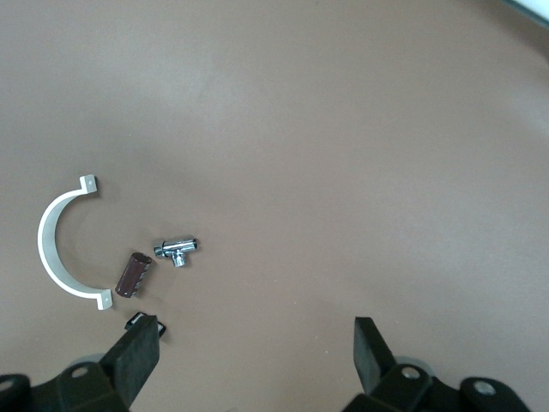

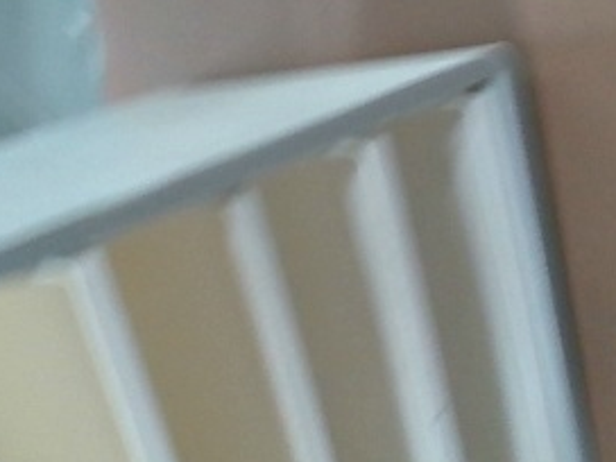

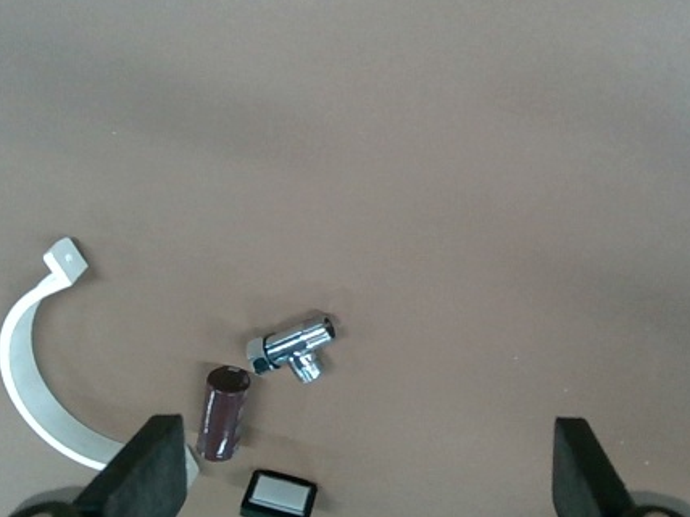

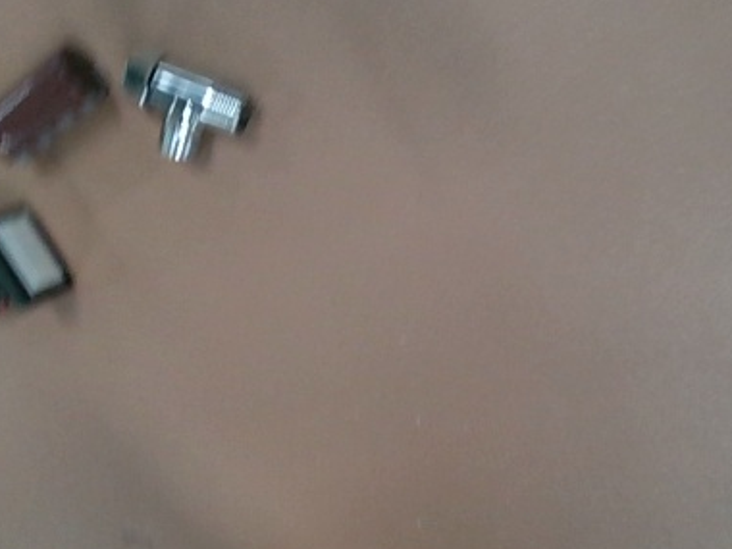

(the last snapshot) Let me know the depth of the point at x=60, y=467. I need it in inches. The camera is separated from the point at x=60, y=467 by 17.3 in.
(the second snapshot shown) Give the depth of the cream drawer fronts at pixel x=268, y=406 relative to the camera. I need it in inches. Relative to the camera, the cream drawer fronts at pixel x=268, y=406 sit at a depth of 13.9 in.
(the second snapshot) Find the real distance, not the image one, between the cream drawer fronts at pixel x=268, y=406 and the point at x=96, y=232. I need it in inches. In the real scene, the cream drawer fronts at pixel x=268, y=406 and the point at x=96, y=232 are separated by 4.2 in, point to point.
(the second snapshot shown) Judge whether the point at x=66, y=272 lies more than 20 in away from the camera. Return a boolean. False
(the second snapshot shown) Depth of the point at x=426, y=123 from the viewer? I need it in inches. Relative to the camera, the point at x=426, y=123 sits at a depth of 15.8 in.
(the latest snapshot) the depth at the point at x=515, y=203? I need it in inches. The estimated depth of the point at x=515, y=203 from the camera is 13.0 in.
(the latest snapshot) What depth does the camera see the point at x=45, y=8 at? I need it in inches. Along the camera's viewing axis, the point at x=45, y=8 is 14.5 in out.
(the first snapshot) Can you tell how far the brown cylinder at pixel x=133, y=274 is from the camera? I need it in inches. The brown cylinder at pixel x=133, y=274 is at a depth of 18.6 in.
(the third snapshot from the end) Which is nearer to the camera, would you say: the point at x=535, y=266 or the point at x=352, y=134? From the camera's viewpoint, the closer of the point at x=535, y=266 and the point at x=352, y=134 is the point at x=352, y=134.
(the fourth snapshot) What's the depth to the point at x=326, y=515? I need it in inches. The point at x=326, y=515 is at a depth of 15.5 in.
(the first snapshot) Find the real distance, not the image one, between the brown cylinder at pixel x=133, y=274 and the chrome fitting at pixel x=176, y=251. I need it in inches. From the brown cylinder at pixel x=133, y=274 to the chrome fitting at pixel x=176, y=251 it is 2.8 in.
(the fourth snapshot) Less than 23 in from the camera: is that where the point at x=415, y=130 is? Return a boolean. True
